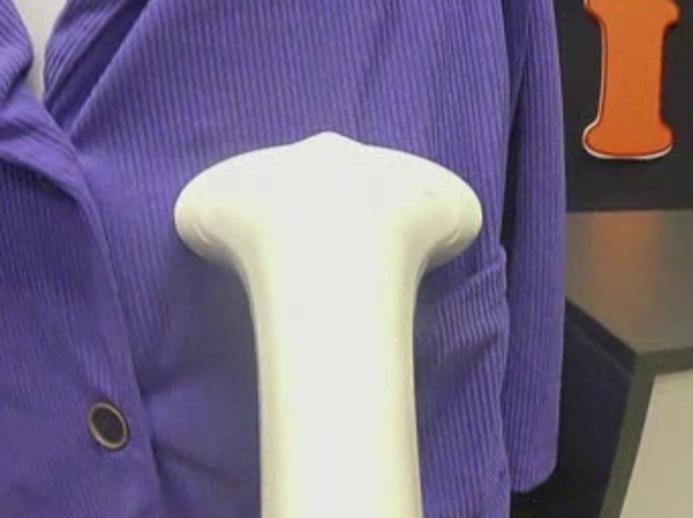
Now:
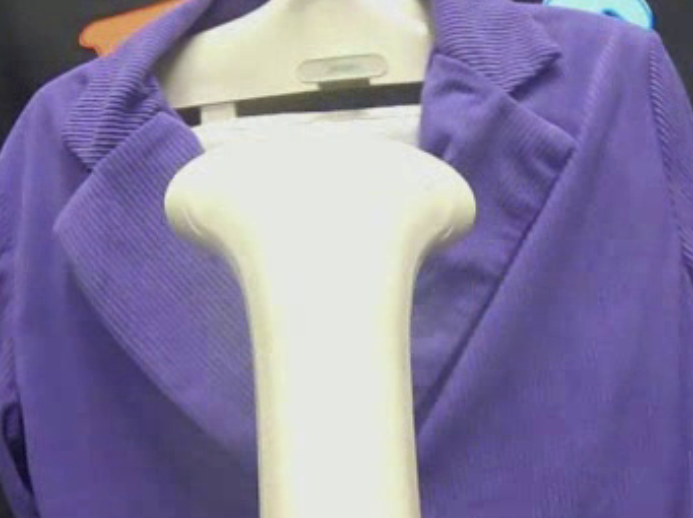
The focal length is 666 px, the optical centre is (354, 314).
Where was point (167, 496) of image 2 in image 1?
out of view
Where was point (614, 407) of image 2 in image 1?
[370, 46]
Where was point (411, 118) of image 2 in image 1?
out of view
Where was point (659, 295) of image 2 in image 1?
out of view
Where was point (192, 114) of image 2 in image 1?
out of view
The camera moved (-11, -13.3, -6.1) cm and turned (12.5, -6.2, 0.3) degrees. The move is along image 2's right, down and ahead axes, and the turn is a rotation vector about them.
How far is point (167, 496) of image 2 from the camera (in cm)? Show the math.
Match in image 1: out of view, so can't triangulate
Depth by eye ≈ 35.2 cm
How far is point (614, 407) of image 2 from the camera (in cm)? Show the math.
Match in image 1: (370, 46)
Lens distortion: too large to triangulate
Depth by eye ≈ 35.1 cm
